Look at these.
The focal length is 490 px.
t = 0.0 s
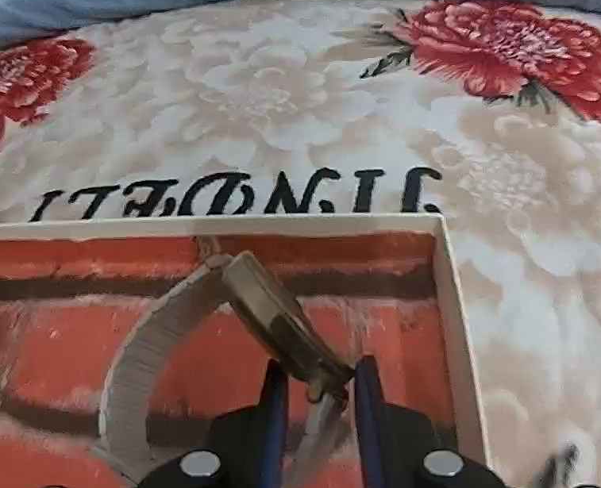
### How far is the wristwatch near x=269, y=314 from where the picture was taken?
About 109 mm.

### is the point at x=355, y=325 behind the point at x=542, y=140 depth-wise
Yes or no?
No.

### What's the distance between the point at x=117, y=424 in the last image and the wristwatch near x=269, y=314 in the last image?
About 60 mm.

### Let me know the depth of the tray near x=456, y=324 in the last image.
About 200 mm.

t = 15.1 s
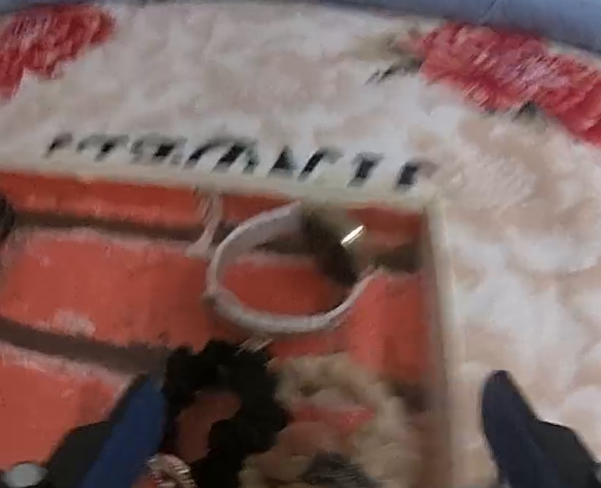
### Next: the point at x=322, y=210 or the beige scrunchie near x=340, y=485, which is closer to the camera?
The beige scrunchie near x=340, y=485.

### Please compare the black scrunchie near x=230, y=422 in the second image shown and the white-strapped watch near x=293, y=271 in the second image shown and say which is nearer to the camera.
The black scrunchie.

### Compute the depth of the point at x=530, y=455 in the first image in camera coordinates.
About 179 mm.

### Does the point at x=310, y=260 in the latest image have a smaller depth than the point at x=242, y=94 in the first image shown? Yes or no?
Yes.

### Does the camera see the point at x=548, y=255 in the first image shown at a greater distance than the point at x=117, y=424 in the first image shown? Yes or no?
Yes.

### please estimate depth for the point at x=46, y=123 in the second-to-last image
About 397 mm.

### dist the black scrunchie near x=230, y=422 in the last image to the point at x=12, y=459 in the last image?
About 101 mm.

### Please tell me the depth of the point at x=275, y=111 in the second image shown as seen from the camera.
About 354 mm.

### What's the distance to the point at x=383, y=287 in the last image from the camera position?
About 242 mm.

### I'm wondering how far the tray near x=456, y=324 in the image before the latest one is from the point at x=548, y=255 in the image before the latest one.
About 88 mm.

